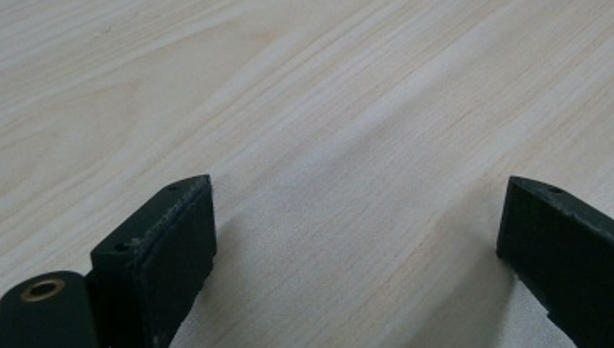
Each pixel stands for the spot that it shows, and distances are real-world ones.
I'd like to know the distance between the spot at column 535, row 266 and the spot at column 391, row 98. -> about 7.8 centimeters
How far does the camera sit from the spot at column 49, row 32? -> about 15.5 centimeters
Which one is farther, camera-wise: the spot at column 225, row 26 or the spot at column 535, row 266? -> the spot at column 225, row 26
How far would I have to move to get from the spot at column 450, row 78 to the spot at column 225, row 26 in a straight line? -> about 9.3 centimeters
